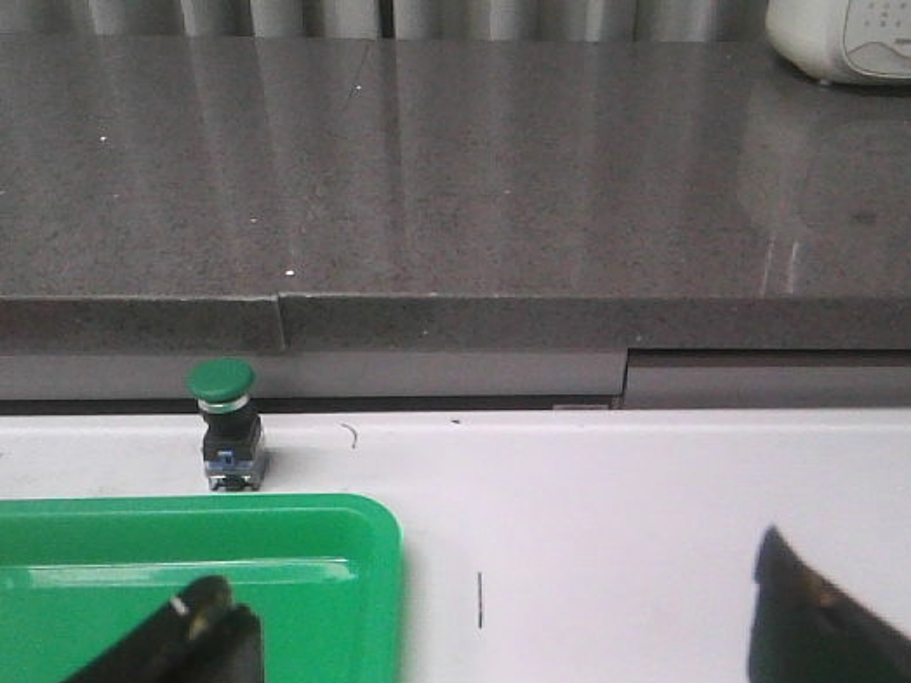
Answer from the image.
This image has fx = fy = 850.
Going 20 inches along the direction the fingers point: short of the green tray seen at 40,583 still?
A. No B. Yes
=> A
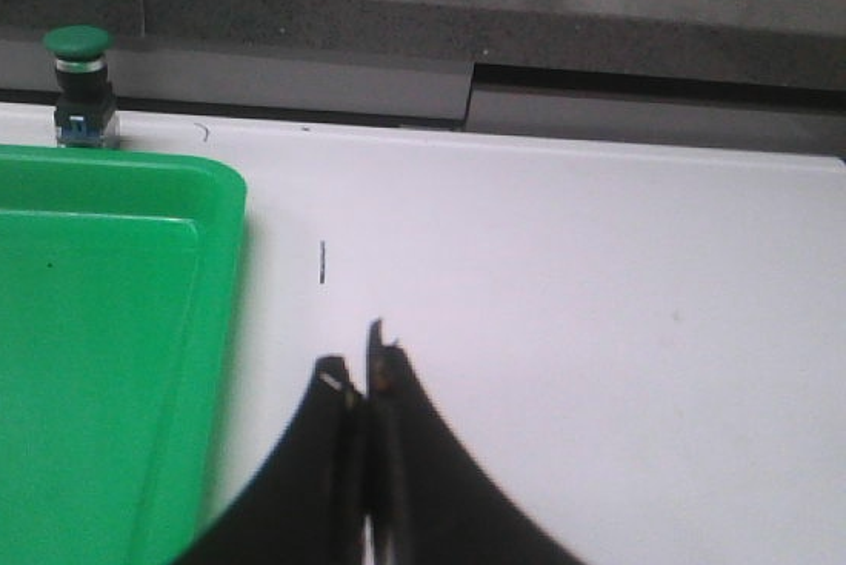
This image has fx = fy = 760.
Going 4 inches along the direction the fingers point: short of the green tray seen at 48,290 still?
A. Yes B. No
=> A
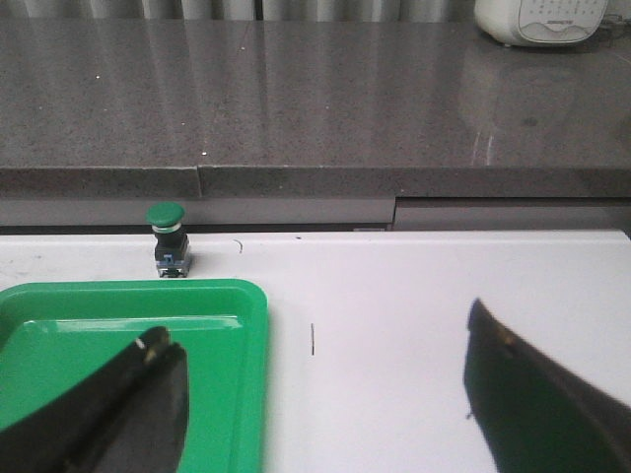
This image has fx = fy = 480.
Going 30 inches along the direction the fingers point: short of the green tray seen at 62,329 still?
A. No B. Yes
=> A
